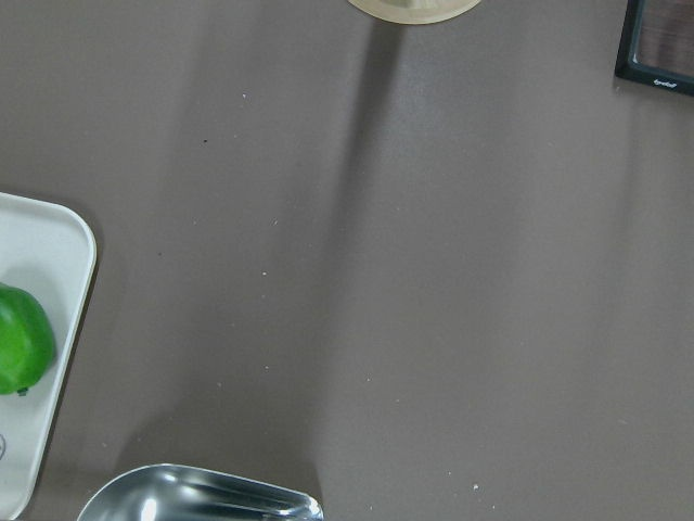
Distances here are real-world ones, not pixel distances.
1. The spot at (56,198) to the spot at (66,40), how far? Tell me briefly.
They're about 11.9 centimeters apart.
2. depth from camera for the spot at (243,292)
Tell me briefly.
Estimated at 34.9 centimeters.
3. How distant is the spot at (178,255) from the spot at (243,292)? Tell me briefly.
Roughly 5.3 centimeters in a straight line.
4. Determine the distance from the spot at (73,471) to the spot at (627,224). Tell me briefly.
About 41.8 centimeters.
